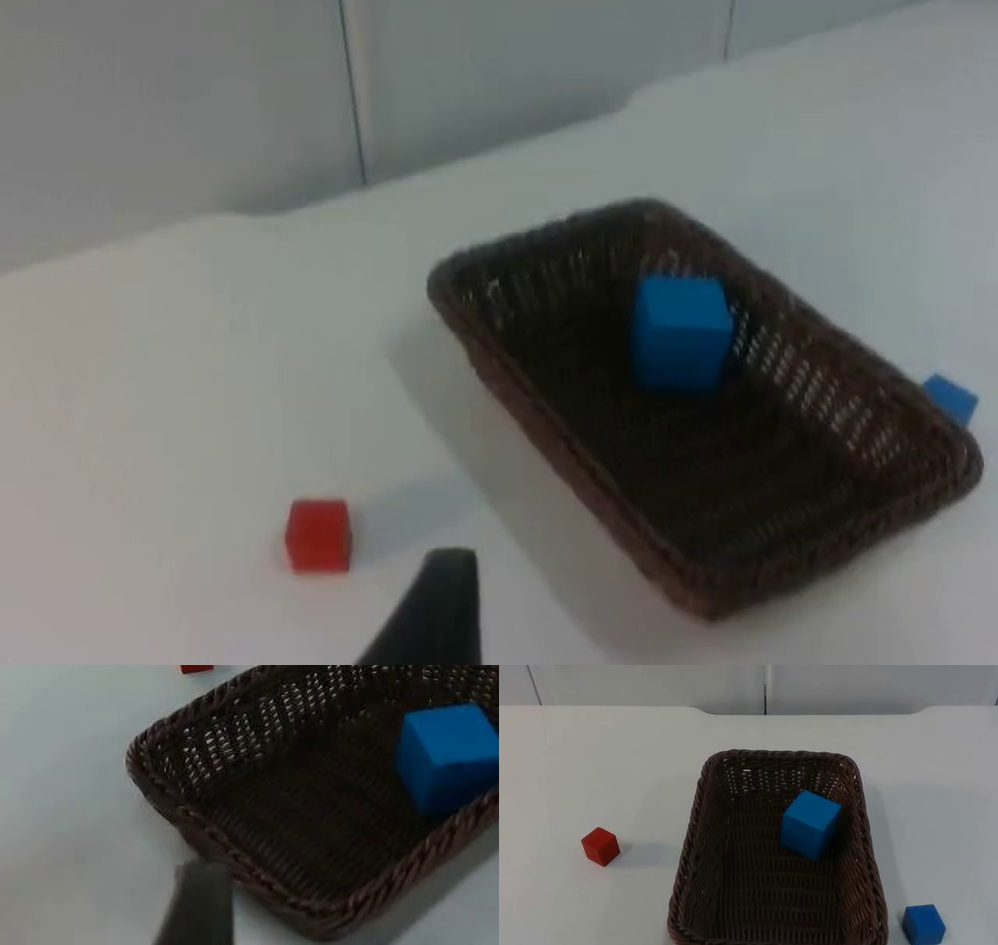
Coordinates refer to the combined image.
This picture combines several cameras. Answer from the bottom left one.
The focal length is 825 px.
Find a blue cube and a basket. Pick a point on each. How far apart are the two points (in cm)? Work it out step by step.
Blue cube: at (452, 755), depth ≈ 52.8 cm
Basket: at (177, 778), depth ≈ 56.3 cm
Difference across the image ≈ 17.4 cm
Depth difference = 56.3 - 52.8 = 3.5 cm
Distance = sqrt(difference across the image^2 + depth difference^2) = sqrt(17.4^2 + 3.5^2) = 17.7 cm
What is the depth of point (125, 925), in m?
0.513
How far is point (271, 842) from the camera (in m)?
0.547
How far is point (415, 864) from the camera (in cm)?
45.7
